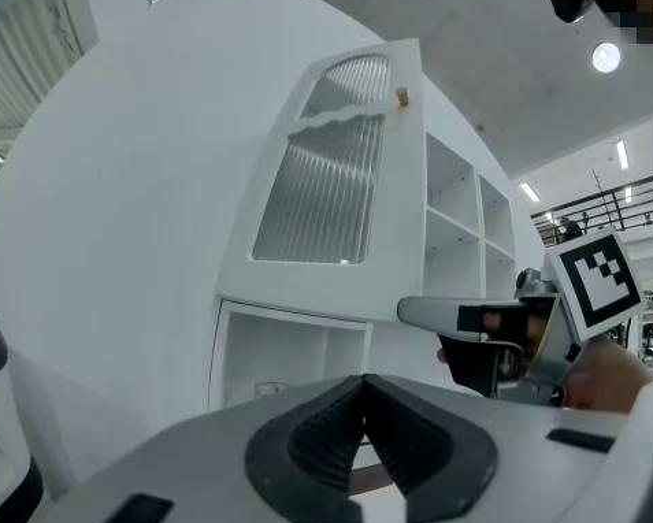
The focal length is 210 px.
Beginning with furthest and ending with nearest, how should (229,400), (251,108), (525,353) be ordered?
(251,108)
(229,400)
(525,353)

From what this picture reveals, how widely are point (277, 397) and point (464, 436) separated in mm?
75

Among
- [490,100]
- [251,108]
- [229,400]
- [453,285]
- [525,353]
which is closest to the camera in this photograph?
[525,353]

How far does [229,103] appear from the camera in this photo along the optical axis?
47.3 centimetres

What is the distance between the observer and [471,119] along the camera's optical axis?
3141 millimetres

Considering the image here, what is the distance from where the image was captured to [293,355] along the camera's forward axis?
548mm

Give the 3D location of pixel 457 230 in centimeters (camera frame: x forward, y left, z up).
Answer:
(56.9, -41.2, 10.2)

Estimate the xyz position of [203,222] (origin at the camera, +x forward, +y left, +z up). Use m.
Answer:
(0.393, 0.249, 0.079)

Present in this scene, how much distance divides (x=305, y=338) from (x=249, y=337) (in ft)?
0.501

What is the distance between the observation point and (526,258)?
3.695 feet

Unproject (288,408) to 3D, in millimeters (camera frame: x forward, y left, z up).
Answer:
(71, 17, -58)

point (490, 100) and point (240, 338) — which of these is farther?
point (490, 100)

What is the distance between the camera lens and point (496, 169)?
120.9 cm

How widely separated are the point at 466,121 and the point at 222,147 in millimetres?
1720

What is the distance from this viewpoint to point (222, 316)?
320 mm

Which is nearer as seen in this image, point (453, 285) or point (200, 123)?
point (200, 123)

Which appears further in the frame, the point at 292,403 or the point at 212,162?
the point at 212,162

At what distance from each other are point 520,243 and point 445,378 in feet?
3.933

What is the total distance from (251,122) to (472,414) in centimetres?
64.7

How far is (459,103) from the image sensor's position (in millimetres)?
3000

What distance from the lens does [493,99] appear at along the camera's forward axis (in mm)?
2616

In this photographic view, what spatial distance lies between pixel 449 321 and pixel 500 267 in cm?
83.1

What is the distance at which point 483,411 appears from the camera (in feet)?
0.167
